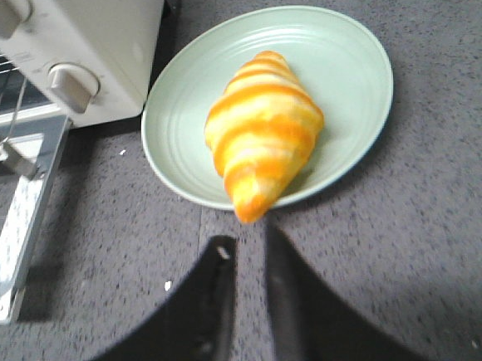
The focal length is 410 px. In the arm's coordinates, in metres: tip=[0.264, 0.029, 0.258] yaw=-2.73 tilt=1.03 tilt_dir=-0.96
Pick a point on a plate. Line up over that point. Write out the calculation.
Plate: at (339, 61)
Where the gripper would land: (333, 358)
Gap right in the image ≈ 0.038 m
Gap up in the image ≈ 0.212 m
Image right, in the arm's axes = (cos(yaw), sin(yaw)) = (cos(-2.73), sin(-2.73)) = (-0.916, -0.400)
Image up, in the arm's axes = (-sin(yaw), cos(yaw)) = (0.400, -0.916)
Move = gap right * image right + gap up * image up = 0.038 * (-0.916, -0.400) + 0.212 * (0.400, -0.916) = (0.050, -0.209) m
Target = tip + move = (0.264, 0.029) + (0.050, -0.209) = (0.314, -0.180) m
Distance to move = sqrt(0.050^2 + (-0.209)^2) = 0.215 m
Lined up already (within 0.02 m)? 0.215 >= 0.02, so no
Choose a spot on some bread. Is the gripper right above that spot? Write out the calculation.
Bread: at (263, 124)
Where the gripper would land: (333, 358)
Gap right in the image ≈ -0.015 m
Gap up in the image ≈ 0.121 m
Image right, in the arm's axes = (cos(yaw), sin(yaw)) = (cos(-2.73), sin(-2.73)) = (-0.916, -0.400)
Image up, in the arm's axes = (-sin(yaw), cos(yaw)) = (0.400, -0.916)
Move = gap right * image right + gap up * image up = -0.015 * (-0.916, -0.400) + 0.121 * (0.400, -0.916) = (0.062, -0.105) m
Target = tip + move = (0.264, 0.029) + (0.062, -0.105) = (0.326, -0.076) m
Distance to move = sqrt(0.062^2 + (-0.105)^2) = 0.122 m
Lined up (within 0.02 m)? 0.122 >= 0.02, so no
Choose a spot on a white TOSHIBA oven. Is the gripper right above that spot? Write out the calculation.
White TOSHIBA oven: at (68, 33)
Where the gripper would land: (333, 358)
Gap right in the image ≈ -0.124 m
Gap up in the image ≈ 0.180 m
Image right, in the arm's axes = (cos(yaw), sin(yaw)) = (cos(-2.73), sin(-2.73)) = (-0.916, -0.400)
Image up, in the arm's axes = (-sin(yaw), cos(yaw)) = (0.400, -0.916)
Move = gap right * image right + gap up * image up = -0.124 * (-0.916, -0.400) + 0.180 * (0.400, -0.916) = (0.186, -0.115) m
Target = tip + move = (0.264, 0.029) + (0.186, -0.115) = (0.450, -0.086) m
Distance to move = sqrt(0.186^2 + (-0.115)^2) = 0.219 m
Lined up (within 0.02 m)? 0.219 >= 0.02, so no
